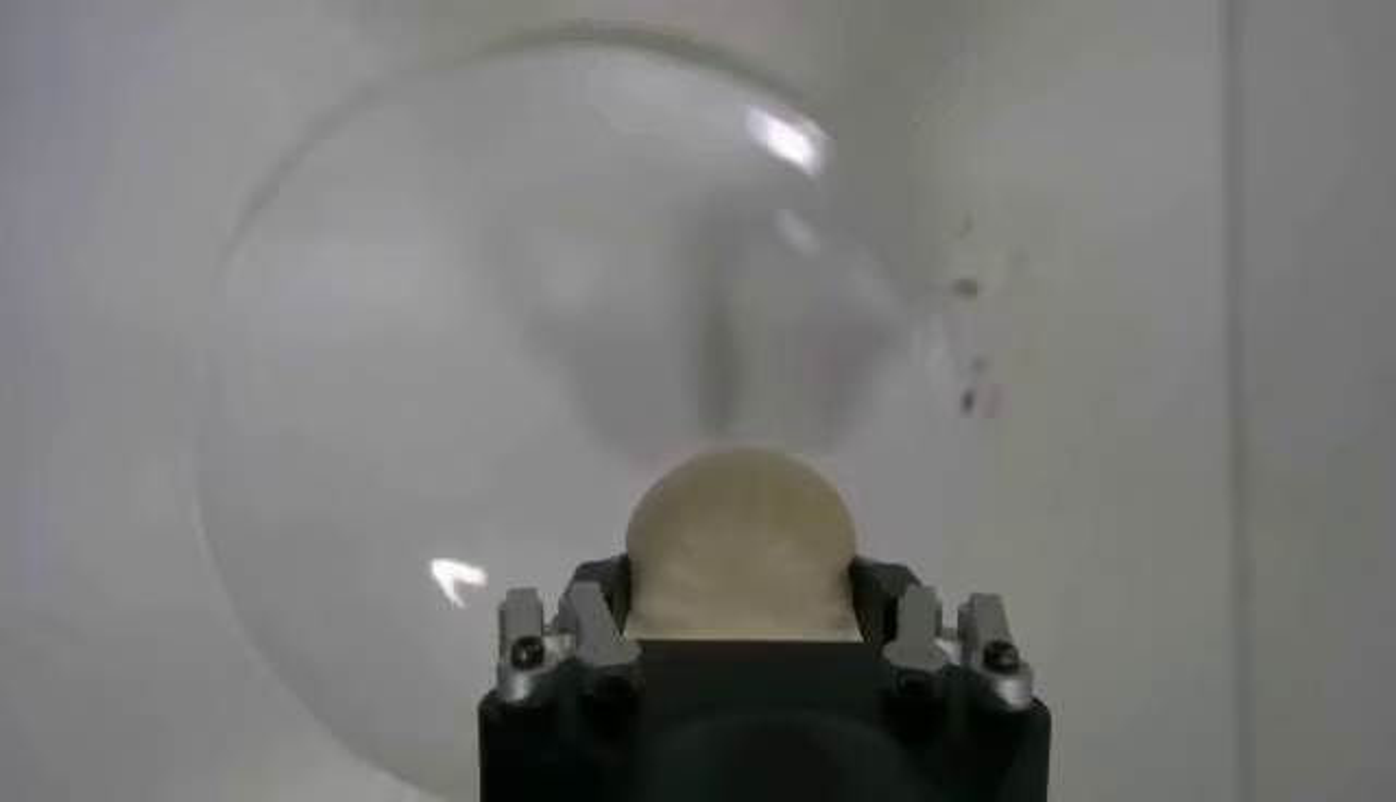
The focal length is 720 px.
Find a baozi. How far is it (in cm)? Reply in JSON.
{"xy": [740, 545], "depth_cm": 21.6}
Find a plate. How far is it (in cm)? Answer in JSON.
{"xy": [437, 330], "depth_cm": 30.1}
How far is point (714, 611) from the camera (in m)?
0.209
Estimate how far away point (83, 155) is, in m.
0.282
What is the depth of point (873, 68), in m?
0.333
